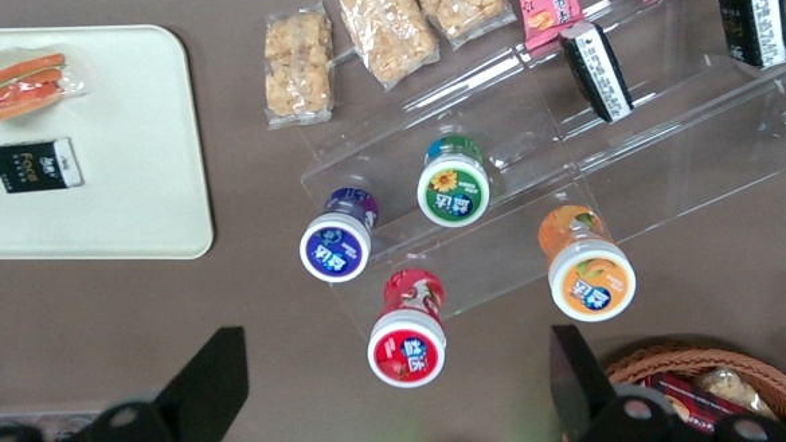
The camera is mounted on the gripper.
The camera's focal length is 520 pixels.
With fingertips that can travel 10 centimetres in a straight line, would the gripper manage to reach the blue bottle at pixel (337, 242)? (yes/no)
no
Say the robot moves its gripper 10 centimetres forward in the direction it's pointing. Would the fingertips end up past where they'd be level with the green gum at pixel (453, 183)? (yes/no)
no
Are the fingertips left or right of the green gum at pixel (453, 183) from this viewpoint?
left
